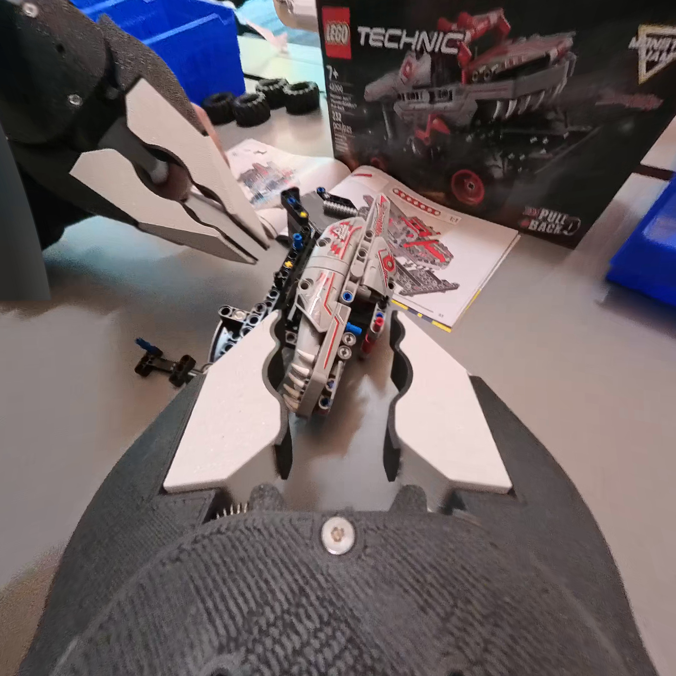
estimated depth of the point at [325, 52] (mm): 252
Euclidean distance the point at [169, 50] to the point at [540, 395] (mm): 603
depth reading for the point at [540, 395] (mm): 179
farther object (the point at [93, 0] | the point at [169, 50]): point at [93, 0]
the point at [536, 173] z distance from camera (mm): 214
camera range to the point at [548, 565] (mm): 49
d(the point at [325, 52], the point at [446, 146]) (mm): 137
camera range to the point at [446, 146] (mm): 242
